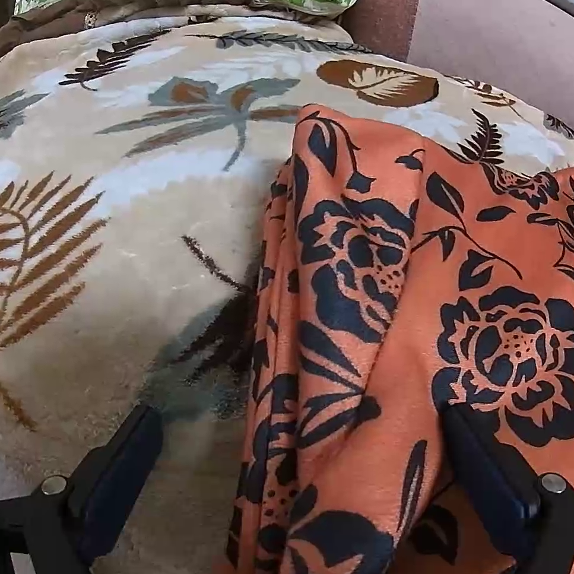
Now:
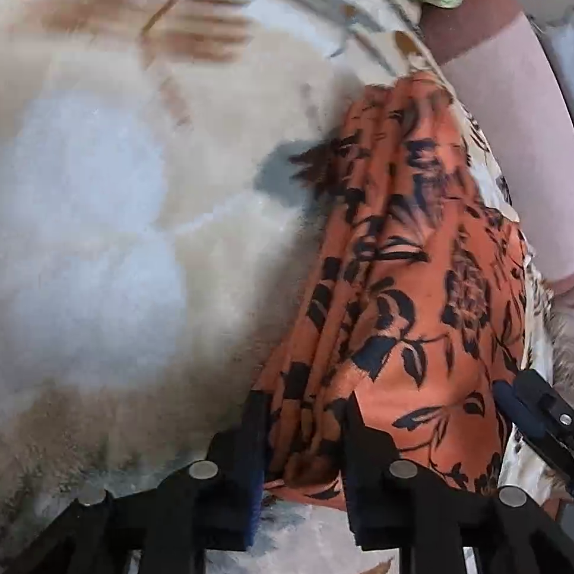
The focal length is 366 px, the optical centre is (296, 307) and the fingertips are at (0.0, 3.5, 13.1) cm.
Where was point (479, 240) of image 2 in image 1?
[520, 247]
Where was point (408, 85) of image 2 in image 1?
[294, 141]
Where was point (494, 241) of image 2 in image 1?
[554, 223]
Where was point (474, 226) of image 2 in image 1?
[503, 234]
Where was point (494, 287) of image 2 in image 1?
out of view
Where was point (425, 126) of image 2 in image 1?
[313, 185]
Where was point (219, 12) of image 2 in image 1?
[66, 239]
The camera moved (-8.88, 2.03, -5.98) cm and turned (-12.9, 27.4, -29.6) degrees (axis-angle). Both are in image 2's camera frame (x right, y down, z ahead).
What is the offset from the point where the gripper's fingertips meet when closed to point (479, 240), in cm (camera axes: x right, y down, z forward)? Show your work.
In image 1: (520, 247)
Lens distortion: noticeable, but triangulation still works here
With the camera's turn undone = (520, 247) rotated by (12.9, -27.4, 29.6) degrees = (351, 242)
Shift in x = 351 - 479 = -128 px
Pixels from centre = 351 - 296 = 55 px
Depth = (focal length × move right - pixels from centre × move ahead) / shift = (366 × (-8.88) - 55 × (-5.98)) / (-128) = (-3250.08 - (-328.9)) / (-128) = -2921.18 / (-128) = 22.8 cm
Right of the camera ≈ 12.6 cm
Down from the camera ≈ -4.7 cm
Offset = (right, down, depth) - fingertips = (12.6, -4.7, 22.8) - (0.0, 3.5, 13.1) = (12.6, -8.2, 9.7) cm
Between the fingers? no
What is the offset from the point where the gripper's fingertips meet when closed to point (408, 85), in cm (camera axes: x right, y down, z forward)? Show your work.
In image 1: (294, 141)
Lens distortion: too large to triangulate
Estimated depth ≈ 18.0 cm
Right of the camera ≈ 6.6 cm
Down from the camera ≈ -13.2 cm
Offset = (right, down, depth) - fingertips = (6.6, -13.2, 18.0) - (0.0, 3.5, 13.1) = (6.6, -16.7, 4.9) cm
Between the fingers? no
